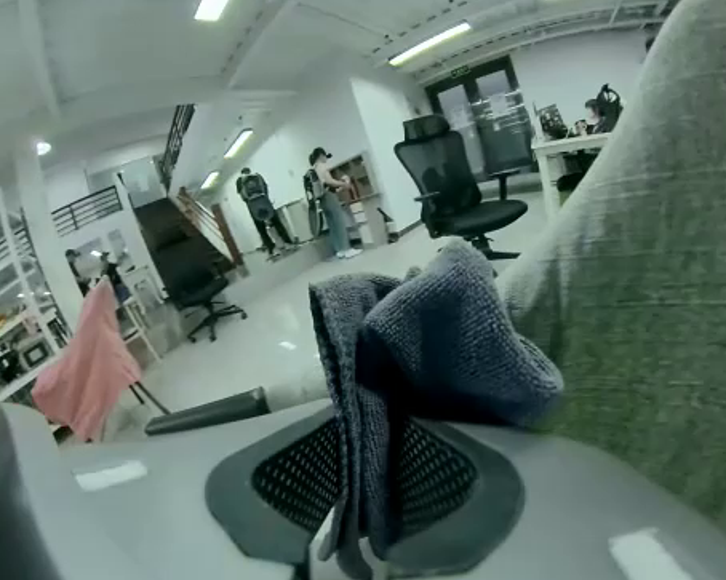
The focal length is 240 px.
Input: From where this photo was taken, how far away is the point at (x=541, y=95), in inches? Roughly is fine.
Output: 108 inches
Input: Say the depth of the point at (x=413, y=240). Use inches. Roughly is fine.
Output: 114 inches
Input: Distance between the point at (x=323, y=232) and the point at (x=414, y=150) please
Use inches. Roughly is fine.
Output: 78 inches
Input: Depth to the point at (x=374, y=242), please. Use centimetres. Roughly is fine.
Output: 317 centimetres
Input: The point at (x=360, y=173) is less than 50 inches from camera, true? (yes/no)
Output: no
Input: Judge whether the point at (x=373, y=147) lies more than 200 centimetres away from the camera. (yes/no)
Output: yes
